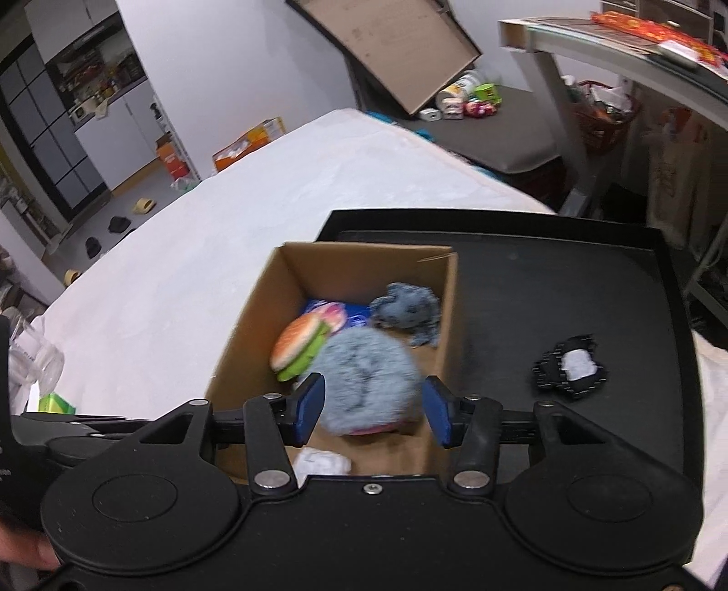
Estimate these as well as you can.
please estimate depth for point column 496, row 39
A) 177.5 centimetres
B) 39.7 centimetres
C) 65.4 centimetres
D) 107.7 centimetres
C)
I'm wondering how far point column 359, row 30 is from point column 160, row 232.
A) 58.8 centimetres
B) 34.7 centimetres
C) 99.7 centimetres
A)
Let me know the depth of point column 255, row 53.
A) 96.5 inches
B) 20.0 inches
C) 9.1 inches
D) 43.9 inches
D)
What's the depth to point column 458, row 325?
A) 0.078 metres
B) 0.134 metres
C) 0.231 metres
C)
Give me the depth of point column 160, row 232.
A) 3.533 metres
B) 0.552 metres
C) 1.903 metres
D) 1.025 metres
B)
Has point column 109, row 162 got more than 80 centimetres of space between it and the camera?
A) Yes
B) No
A)
